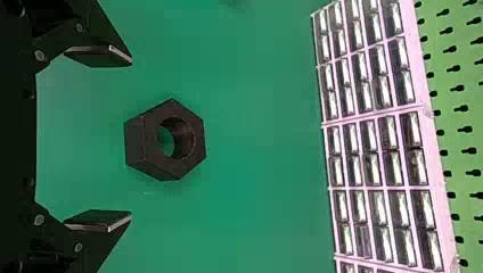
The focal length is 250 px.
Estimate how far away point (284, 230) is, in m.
0.49
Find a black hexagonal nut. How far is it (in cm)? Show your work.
Position in the image: (170, 116)
Edges: (126, 141), (204, 138)
Apparent size = √((204 − 126)² + (141 − 138)²) = 78 px
Physical size ≈ 9.2 cm
Depth = focal length × physical size ÷ apparent size = 250 × 9.2 ÷ 78 = 29.5 cm
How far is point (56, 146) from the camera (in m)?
0.25
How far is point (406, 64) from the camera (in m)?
0.52
